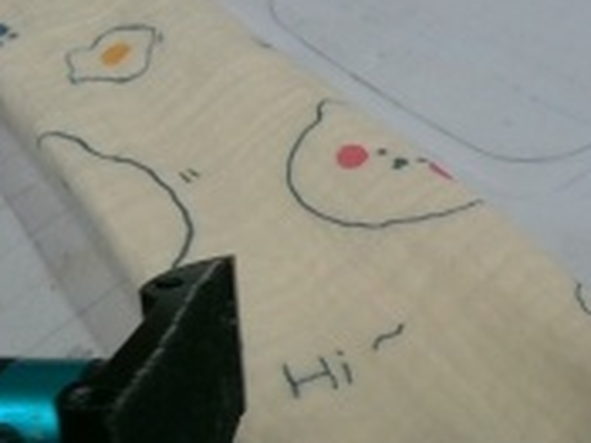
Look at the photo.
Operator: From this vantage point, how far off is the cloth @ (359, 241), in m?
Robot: 0.162 meters
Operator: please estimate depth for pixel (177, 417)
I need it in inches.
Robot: 3.2 inches
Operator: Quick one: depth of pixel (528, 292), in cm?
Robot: 14.1 centimeters
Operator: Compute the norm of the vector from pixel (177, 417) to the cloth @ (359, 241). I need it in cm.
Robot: 8.7 centimeters
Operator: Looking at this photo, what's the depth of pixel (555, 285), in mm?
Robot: 141 millimeters
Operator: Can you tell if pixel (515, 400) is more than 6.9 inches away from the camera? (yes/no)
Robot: no
